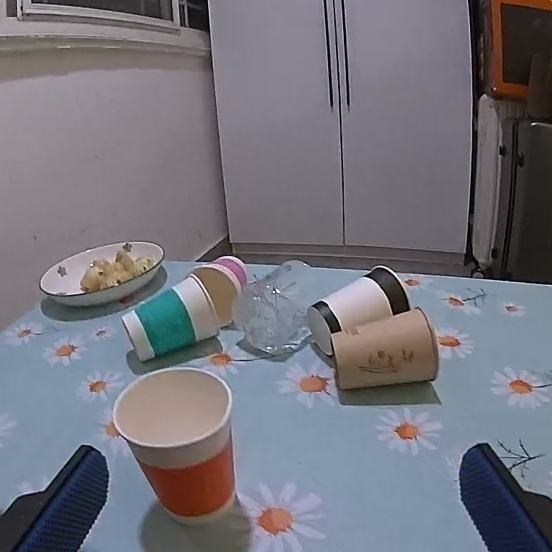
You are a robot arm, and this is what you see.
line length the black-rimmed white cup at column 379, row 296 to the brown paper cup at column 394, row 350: 8.3 cm
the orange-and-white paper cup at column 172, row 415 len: 10.3 cm
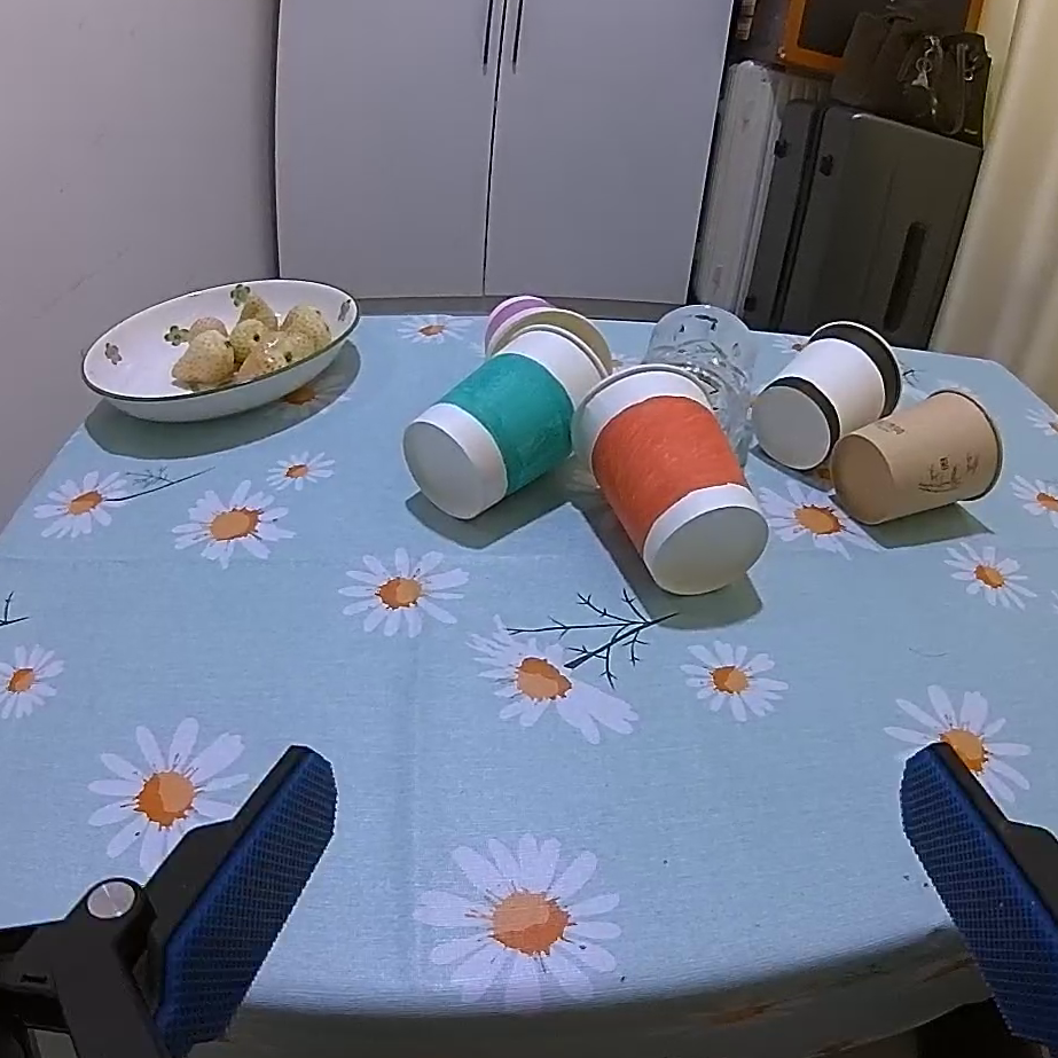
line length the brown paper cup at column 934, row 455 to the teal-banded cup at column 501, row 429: 22.6 cm
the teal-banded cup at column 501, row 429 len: 11.1 cm
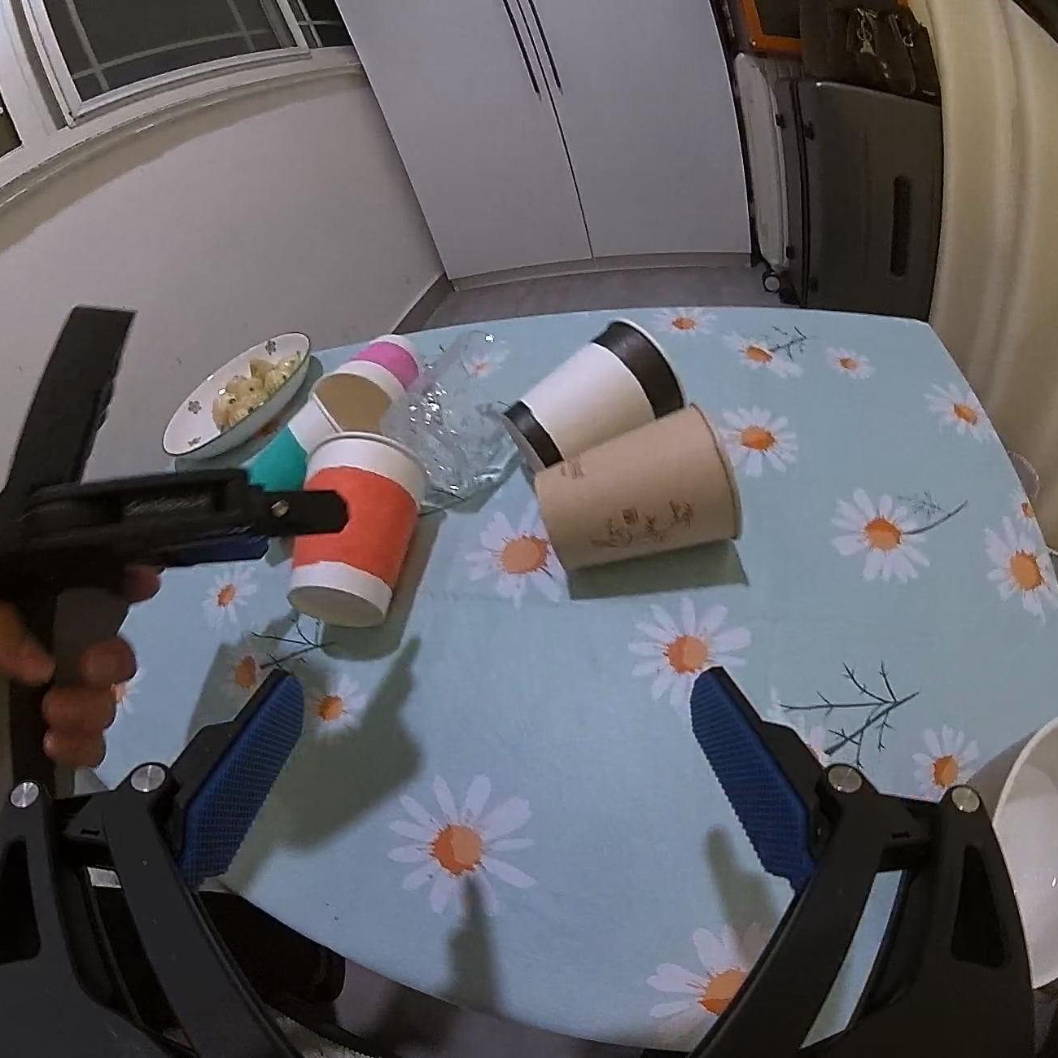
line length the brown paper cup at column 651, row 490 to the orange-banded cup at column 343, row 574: 14.8 cm
